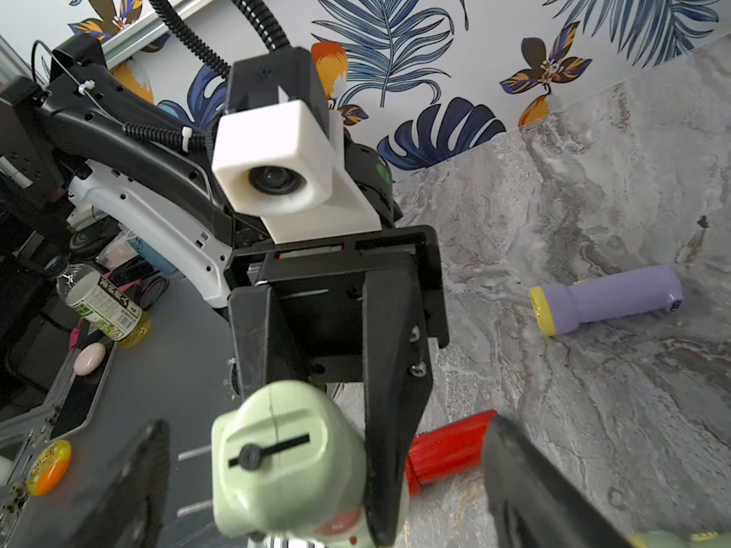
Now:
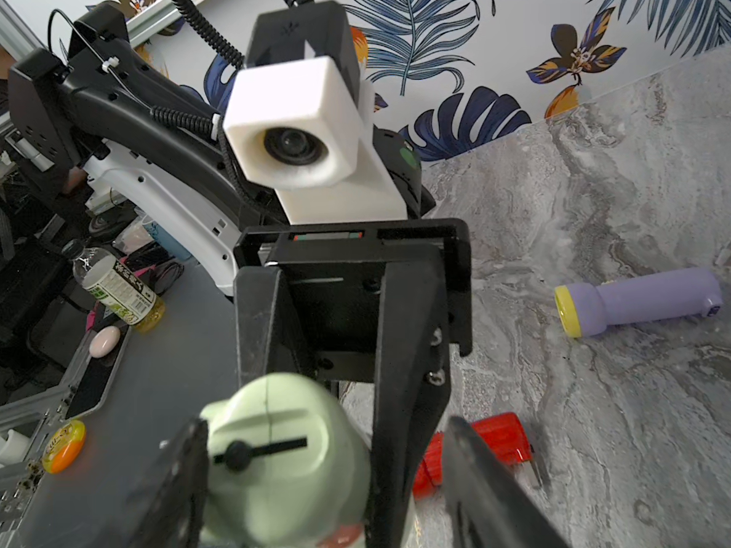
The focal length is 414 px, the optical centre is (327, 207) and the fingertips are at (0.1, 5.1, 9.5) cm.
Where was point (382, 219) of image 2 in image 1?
[358, 232]
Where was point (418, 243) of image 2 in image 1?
[392, 250]
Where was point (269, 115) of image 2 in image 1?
[252, 157]
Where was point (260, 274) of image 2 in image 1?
[252, 293]
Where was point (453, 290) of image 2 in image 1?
[427, 290]
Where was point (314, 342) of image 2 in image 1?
[306, 350]
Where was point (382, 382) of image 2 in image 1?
[370, 379]
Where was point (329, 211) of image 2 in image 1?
[310, 229]
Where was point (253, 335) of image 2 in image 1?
[250, 350]
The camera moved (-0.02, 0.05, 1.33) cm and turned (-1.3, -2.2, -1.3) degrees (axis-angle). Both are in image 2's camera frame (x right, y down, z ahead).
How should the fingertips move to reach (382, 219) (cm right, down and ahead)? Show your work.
In image 1: (358, 232)
Lens distortion: small
Without the rotation = (358, 232) rotated by (1.3, 2.2, 1.3) degrees = (374, 224)
Shift in x = 374 - 382 = -8 px, too small to triangulate
Depth: about 17.4 cm
Right of the camera = (x - centre x) * depth / focal length = (382 - 327) * 17.4 / 414 = 2.3 cm
Down from the camera = (y - centre y) * depth / focal length = (219 - 207) * 17.4 / 414 = 0.5 cm
From the fingertips = (right, down, depth) - fingertips = (2.3, 0.5, 17.4) - (0.1, 5.1, 9.5) = (2.2, -4.6, 7.9) cm
Between the fingers? no
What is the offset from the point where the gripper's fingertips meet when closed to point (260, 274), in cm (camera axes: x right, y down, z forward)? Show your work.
In image 1: (252, 293)
Lens distortion: small
Without the rotation = (252, 293) rotated by (1.3, 2.2, 1.3) degrees = (267, 281)
Shift in x = 267 - 260 = 7 px, too small to triangulate
Depth: about 15.9 cm
Right of the camera: about -2.6 cm
Down from the camera: about 2.4 cm
From the fingertips = (right, down, depth) - fingertips = (-2.6, 2.4, 15.9) - (0.1, 5.1, 9.5) = (-2.7, -2.7, 6.4) cm
Between the fingers? no
